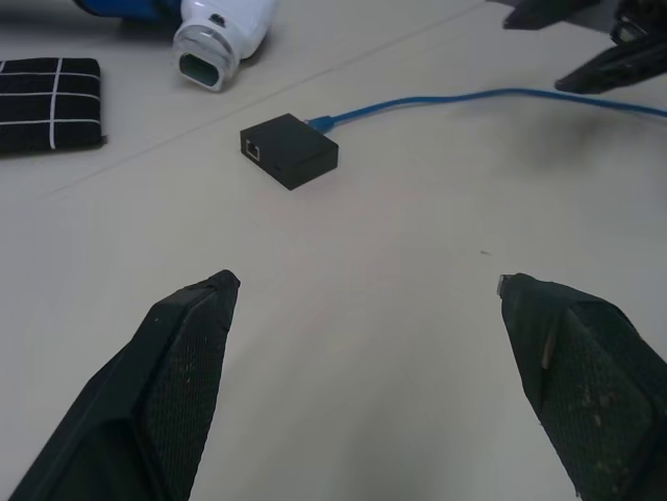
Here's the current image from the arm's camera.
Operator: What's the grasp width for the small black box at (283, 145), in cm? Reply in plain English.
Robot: The real-world width of the small black box at (283, 145) is close to 6 cm.
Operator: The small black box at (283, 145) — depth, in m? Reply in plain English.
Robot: In this image, the depth of the small black box at (283, 145) is roughly 0.27 m.
